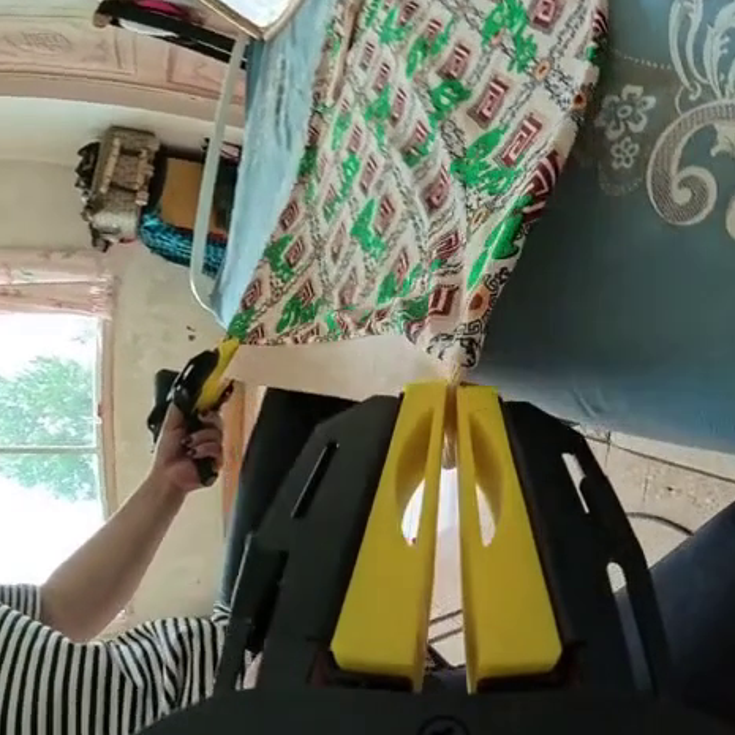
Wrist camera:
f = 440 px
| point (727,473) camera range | 75 centimeters |
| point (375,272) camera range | 61 centimeters |
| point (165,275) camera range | 432 centimeters |
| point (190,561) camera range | 470 centimeters |
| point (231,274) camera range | 159 centimeters |
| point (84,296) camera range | 391 centimeters |
